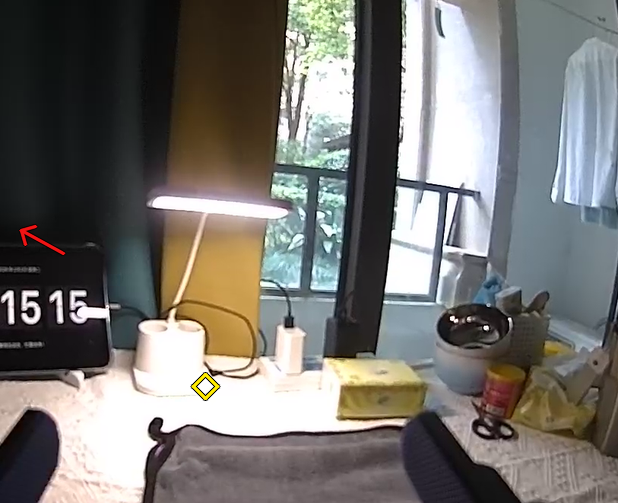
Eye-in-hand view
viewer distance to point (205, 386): 582 mm
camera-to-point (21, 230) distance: 565 mm
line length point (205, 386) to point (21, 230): 342 mm
